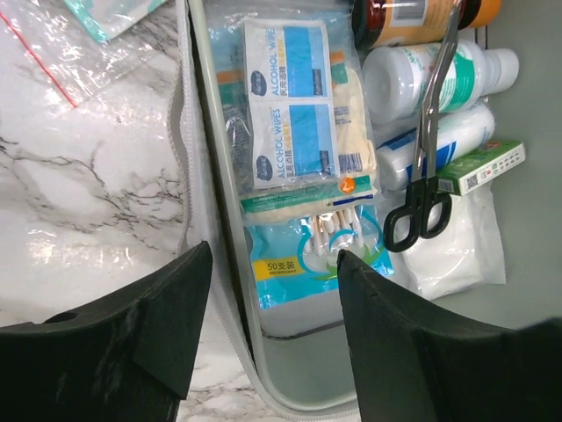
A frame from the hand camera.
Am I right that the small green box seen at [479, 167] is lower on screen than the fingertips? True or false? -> False.
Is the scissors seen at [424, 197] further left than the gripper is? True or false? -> False.
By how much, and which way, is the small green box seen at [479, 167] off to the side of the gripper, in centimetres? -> 13 centimetres right.
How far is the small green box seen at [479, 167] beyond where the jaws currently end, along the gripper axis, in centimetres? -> 8 centimetres.
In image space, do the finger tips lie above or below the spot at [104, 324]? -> Above.
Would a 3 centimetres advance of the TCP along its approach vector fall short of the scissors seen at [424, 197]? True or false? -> True.
